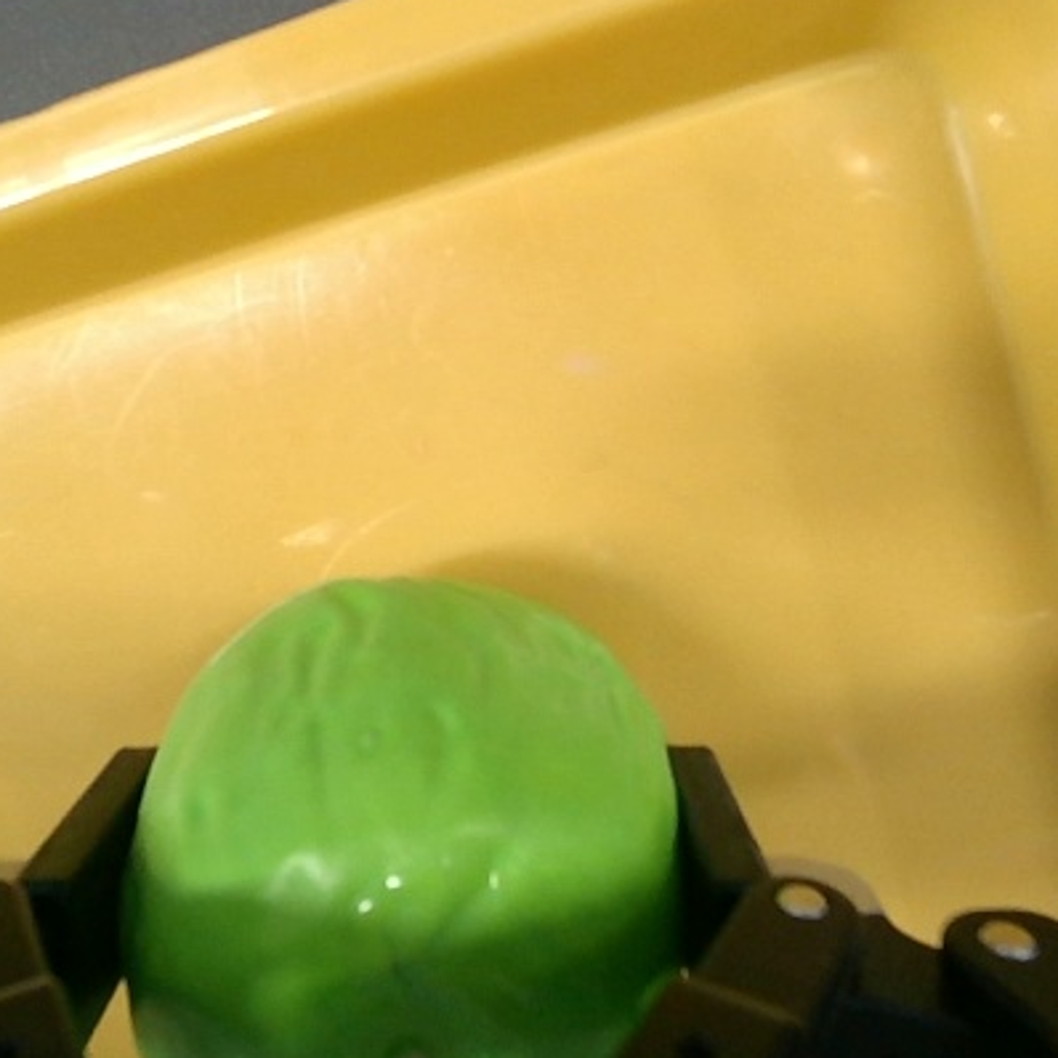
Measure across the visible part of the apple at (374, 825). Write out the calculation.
Real span ≈ 6.6 cm
Edges: (136, 825), (676, 825)
Apparent span = 676 - 136 = 540 px
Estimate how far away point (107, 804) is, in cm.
13.7
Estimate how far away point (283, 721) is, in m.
0.124
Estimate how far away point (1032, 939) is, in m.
0.099
